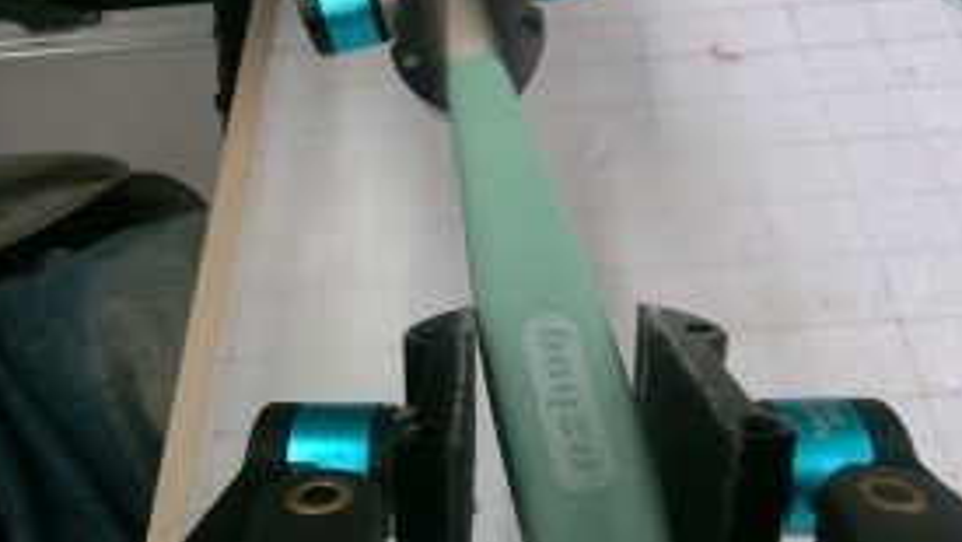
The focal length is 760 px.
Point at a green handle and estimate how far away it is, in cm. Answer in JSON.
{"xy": [578, 470], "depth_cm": 8.0}
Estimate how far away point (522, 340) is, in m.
0.091
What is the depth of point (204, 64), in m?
1.262
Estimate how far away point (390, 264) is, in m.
0.206
